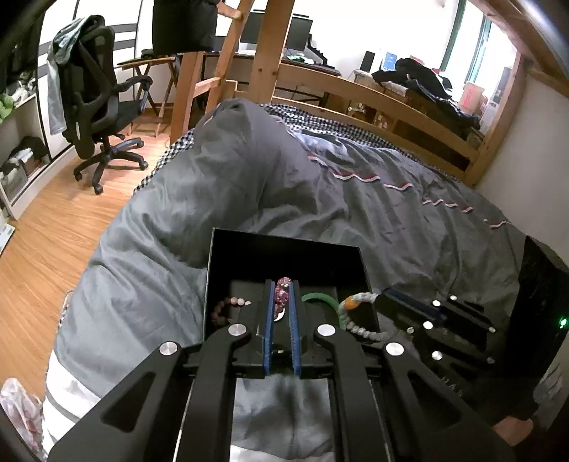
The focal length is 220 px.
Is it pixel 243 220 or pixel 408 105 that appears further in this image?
pixel 408 105

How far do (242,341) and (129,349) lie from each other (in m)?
0.137

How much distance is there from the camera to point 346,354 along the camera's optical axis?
6.5 cm

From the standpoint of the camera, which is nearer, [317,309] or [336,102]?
[317,309]

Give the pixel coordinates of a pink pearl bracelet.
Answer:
(233, 302)

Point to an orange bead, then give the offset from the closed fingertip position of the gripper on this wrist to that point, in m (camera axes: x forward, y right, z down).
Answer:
(350, 304), offset (0.057, 0.063, 0.027)

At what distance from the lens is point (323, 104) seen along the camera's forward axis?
1.511 m

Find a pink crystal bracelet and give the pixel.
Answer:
(282,293)

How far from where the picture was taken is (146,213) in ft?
0.642

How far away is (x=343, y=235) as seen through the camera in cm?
32.8

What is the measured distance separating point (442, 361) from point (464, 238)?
488mm

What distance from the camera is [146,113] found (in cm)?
169.4

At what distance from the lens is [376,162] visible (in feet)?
1.684

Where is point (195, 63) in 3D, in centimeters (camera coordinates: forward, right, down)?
(37.8, -21.3, -42.5)

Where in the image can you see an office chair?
[103, 107]

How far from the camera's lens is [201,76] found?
1.463 m

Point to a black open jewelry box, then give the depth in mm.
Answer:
(285, 249), 235 mm

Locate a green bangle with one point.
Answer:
(321, 297)

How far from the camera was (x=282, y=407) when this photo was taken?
0.160 meters

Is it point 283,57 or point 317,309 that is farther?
point 283,57

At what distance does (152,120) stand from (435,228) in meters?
2.283

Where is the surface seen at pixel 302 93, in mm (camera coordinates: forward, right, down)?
(1612, 175, -1247)

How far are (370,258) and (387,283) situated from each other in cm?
4.6
